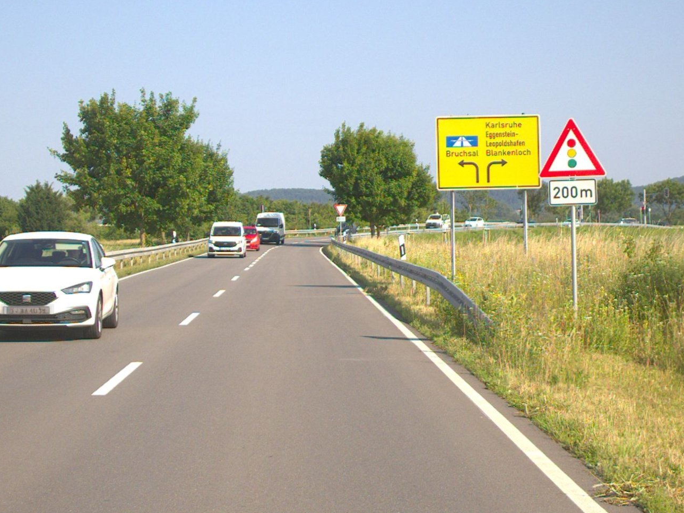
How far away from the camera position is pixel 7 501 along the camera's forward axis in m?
10.2

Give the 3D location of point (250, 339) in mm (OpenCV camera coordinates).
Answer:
(-1231, 1106, 24379)

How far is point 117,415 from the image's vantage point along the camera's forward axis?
14626 millimetres

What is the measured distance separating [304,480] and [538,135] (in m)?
33.4

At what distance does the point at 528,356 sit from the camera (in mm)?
18355

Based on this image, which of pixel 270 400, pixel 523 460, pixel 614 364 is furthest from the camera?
pixel 614 364

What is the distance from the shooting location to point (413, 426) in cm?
1396

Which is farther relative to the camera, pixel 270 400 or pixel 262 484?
pixel 270 400

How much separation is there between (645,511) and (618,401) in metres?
5.34

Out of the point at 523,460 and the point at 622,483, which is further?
the point at 523,460

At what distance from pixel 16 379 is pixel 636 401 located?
6.23 metres

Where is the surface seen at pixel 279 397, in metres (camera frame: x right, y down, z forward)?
(-0.56, 1.25, 16.25)

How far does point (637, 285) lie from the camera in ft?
86.5

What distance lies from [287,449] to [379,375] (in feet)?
19.9

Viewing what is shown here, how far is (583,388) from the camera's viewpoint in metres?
16.5

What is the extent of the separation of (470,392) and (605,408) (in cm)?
228

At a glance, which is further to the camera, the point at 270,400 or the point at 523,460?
the point at 270,400

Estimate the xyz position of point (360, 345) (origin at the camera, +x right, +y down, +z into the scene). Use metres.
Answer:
(0.24, 1.13, 23.24)

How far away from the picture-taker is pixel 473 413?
14.9 m

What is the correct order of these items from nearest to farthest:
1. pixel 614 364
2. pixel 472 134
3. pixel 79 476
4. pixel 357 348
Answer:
pixel 79 476 < pixel 614 364 < pixel 357 348 < pixel 472 134

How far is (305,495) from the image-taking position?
34.0ft

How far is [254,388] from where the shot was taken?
1717 centimetres

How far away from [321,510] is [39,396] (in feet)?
22.5
